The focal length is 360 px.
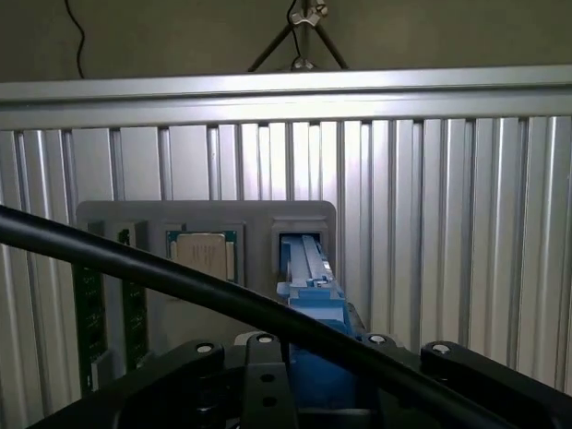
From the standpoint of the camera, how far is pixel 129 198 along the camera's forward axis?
0.292 meters

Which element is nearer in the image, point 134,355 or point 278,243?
point 278,243

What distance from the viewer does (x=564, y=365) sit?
296 millimetres

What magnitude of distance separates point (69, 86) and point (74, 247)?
0.903ft

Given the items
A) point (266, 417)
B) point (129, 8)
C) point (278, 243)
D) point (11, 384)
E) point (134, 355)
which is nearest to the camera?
point (266, 417)

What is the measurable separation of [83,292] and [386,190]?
247 millimetres

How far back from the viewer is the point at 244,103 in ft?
0.938

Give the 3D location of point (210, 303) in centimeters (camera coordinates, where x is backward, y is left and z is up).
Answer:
(-7.8, 1.6, -1.9)

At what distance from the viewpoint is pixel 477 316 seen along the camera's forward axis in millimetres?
294

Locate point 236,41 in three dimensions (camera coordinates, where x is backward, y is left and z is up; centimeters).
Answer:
(-109.6, 14.9, 52.3)

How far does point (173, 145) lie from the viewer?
0.289m

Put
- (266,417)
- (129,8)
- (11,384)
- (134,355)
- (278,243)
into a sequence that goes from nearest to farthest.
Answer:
(266,417) < (278,243) < (134,355) < (11,384) < (129,8)

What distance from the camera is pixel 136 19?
3.623ft

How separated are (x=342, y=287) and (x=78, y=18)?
1251 millimetres

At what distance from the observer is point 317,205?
283 mm

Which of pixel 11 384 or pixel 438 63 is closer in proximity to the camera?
pixel 11 384

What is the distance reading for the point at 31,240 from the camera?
0.068 m

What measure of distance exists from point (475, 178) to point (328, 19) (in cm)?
100.3

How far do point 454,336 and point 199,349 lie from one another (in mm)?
259

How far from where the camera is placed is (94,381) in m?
0.278

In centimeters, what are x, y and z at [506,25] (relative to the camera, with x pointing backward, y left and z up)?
(-110.4, -67.0, 57.6)
